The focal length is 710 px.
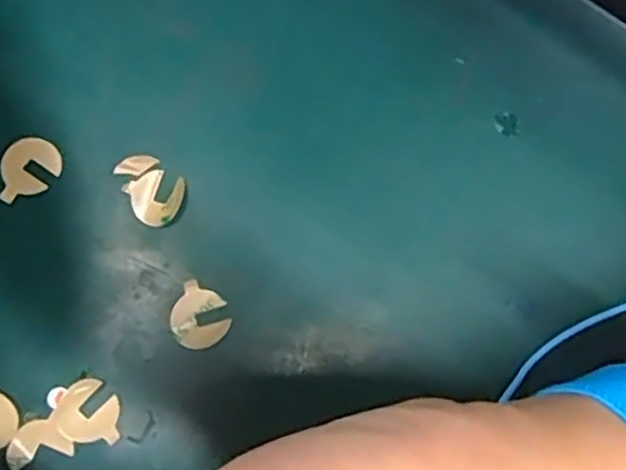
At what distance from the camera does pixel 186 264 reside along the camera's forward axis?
0.215 meters

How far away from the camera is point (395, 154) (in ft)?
0.743

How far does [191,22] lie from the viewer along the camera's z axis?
0.748 feet

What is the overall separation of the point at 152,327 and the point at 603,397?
12.6 cm

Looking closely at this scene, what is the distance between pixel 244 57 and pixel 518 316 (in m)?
0.118

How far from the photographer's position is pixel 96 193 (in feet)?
0.711

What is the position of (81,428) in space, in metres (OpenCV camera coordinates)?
(-0.066, 0.055, 0.205)

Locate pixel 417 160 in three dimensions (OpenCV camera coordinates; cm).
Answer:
(3.3, -2.4, 22.6)

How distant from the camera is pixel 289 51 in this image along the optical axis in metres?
0.229

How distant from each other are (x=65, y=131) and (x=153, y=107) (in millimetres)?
28

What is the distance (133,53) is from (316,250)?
0.280 feet

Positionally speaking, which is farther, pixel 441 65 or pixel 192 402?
pixel 441 65

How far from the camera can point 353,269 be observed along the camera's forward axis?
220 mm

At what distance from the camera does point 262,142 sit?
8.80 inches

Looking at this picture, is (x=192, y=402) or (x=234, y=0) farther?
(x=234, y=0)

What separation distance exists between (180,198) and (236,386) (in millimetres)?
58

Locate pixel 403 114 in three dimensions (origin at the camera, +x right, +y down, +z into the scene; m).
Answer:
(0.029, -0.039, 0.228)

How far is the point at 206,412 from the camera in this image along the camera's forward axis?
207mm

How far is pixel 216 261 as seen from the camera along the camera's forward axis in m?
0.217

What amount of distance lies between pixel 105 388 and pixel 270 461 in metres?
0.107
